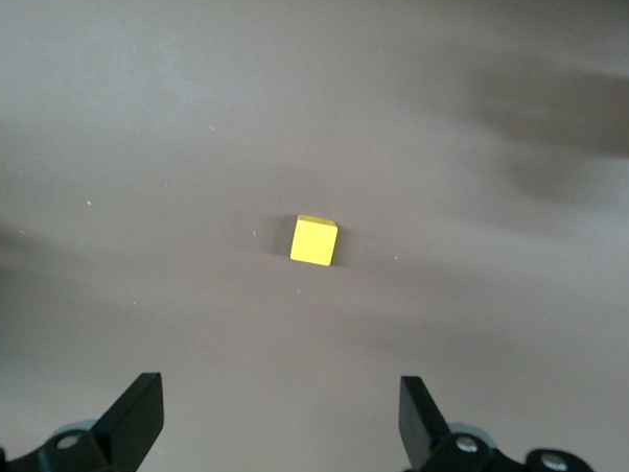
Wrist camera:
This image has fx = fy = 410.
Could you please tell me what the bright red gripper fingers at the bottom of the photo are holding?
The gripper fingers are actually black, and they aren't holding anything.
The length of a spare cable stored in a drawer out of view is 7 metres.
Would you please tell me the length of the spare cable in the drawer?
7 metres
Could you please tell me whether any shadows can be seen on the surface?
Yes, there are shadows.
Can you measure pixel (476, 230) to the block seen at (313, 239)?
Close to 8.7 inches.
How much distance separates the camera from pixel (262, 187)?
Looks like 20.7 inches.
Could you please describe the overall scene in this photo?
A small yellow block sits alone on a plain greyish surface, with soft shadows around it. Two black gripper fingers reach in from the bottom left and bottom right corners. A few tiny pale specks are scattered across the surface.
